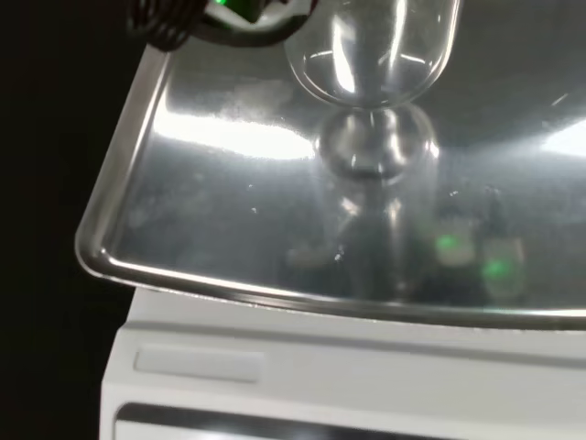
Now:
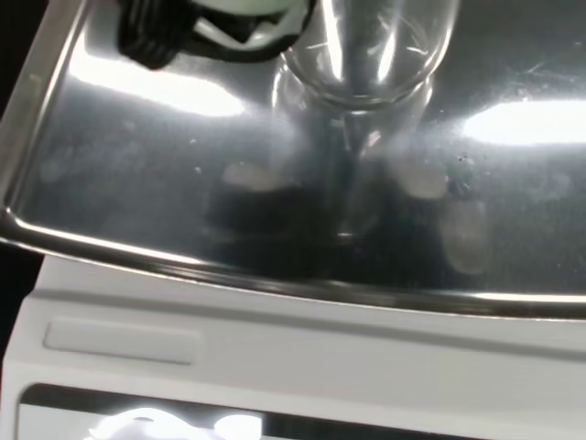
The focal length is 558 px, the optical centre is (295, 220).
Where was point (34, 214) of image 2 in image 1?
[124, 253]
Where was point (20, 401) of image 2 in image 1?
[116, 418]
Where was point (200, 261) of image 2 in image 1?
[262, 288]
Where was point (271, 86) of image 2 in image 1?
[321, 130]
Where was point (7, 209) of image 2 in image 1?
[103, 250]
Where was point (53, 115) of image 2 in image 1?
[139, 171]
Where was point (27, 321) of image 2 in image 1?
[121, 347]
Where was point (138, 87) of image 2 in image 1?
[208, 141]
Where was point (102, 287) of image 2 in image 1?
[182, 316]
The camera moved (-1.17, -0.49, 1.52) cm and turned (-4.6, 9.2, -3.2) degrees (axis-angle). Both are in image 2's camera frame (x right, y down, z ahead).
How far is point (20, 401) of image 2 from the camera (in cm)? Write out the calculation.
In image 1: (116, 418)
Lens distortion: small
With the camera's turn undone = (116, 418) rotated by (4.6, -9.2, 3.2) degrees = (7, 367)
Disparity in y = 367 - 401 = -34 px
Pixels from centre = 367 - 220 = 147 px
Depth = (focal length × move down - pixels from centre × move ahead) / disparity = (558 × (-0.49) - 147 × 1.52) / (-34) = (-273.42 - 223.44) / (-34) = -496.86 / (-34) = 14.6 cm
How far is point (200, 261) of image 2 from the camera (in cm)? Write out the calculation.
In image 1: (262, 288)
Lens distortion: small
With the camera's turn undone = (262, 288) rotated by (4.6, -9.2, 3.2) degrees = (168, 239)
Disparity in x = 168 - 200 = -32 px
Pixels from centre = 168 - 295 = -127 px
Depth = (focal length × move right - pixels from centre × move ahead) / disparity = (558 × (-1.17) - (-127) × 1.52) / (-32) = (-652.86 - (-193.04)) / (-32) = -459.82 / (-32) = 14.4 cm
